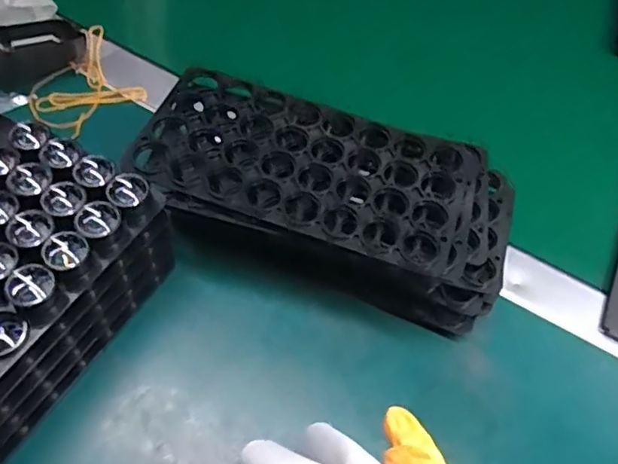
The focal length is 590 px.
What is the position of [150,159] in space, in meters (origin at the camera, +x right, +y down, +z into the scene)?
(-0.094, -0.043, 0.355)

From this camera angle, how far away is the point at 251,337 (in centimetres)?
37.3

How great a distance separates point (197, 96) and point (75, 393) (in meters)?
0.197

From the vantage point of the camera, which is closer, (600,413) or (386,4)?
(600,413)

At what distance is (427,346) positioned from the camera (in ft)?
1.240

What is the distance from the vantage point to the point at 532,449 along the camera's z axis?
0.344 metres

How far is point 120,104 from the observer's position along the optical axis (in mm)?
478

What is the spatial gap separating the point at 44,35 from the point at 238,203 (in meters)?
0.268

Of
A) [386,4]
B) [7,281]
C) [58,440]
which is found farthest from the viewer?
[386,4]

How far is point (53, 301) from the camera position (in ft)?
0.953

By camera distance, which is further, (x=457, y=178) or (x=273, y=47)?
(x=273, y=47)

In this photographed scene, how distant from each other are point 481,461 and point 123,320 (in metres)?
0.227

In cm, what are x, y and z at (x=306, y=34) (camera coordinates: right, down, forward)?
(-0.3, -28.5, 85.7)

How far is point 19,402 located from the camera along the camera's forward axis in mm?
302

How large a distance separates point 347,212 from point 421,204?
4.6 cm

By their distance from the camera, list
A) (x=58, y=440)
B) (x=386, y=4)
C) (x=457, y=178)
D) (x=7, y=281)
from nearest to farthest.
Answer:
(x=7, y=281) < (x=58, y=440) < (x=457, y=178) < (x=386, y=4)

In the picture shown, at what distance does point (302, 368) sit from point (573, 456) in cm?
16.5

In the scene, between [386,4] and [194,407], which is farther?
[386,4]

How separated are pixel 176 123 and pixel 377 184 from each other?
13.1 centimetres

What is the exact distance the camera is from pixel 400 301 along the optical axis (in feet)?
1.246

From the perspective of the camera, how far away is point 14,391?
0.965ft

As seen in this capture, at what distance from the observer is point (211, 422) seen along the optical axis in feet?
1.126

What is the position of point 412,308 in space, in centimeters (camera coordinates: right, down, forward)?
(6.6, 4.9, 38.1)
